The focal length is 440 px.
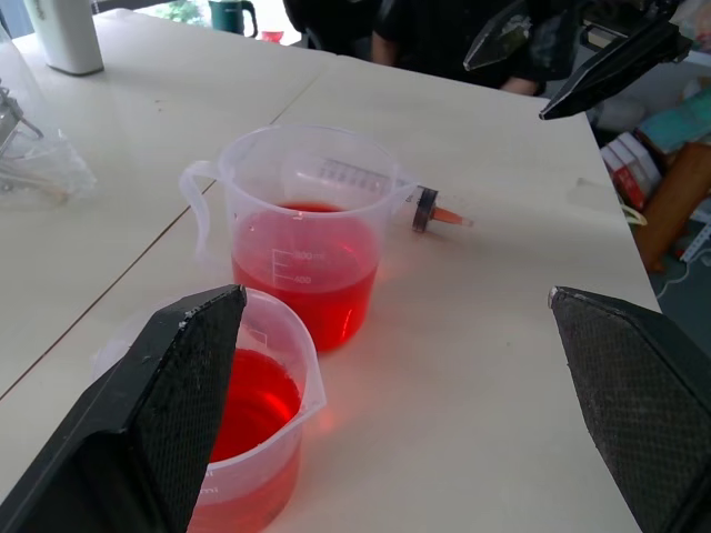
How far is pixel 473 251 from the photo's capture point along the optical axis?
0.355 metres

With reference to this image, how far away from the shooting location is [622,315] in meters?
0.074

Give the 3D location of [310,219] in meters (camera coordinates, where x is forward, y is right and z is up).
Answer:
(0.206, -0.021, 0.023)

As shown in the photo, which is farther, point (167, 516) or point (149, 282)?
point (149, 282)

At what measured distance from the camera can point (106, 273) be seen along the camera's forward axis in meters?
0.292

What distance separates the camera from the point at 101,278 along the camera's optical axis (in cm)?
29.0

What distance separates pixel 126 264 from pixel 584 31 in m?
0.329

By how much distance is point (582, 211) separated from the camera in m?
0.433

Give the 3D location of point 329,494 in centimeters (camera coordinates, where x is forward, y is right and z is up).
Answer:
(20.5, -1.3, -10.7)

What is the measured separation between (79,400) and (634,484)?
0.286 feet

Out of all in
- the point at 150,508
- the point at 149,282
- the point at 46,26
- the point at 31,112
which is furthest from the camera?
the point at 46,26

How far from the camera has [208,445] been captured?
7.8 centimetres

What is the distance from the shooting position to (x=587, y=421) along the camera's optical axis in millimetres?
88

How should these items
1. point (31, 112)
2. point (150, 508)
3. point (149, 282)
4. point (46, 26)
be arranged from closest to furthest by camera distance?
point (150, 508)
point (149, 282)
point (31, 112)
point (46, 26)

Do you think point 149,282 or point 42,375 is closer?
point 42,375

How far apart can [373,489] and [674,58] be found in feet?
0.888

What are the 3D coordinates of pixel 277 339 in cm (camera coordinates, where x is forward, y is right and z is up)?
(19.0, -3.4, -3.0)

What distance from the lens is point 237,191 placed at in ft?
0.683

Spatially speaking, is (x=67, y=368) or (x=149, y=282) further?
(x=149, y=282)

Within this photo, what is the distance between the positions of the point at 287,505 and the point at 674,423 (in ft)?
0.590

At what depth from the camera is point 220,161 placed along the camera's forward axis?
8.98 inches

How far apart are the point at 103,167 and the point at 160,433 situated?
1.263 feet
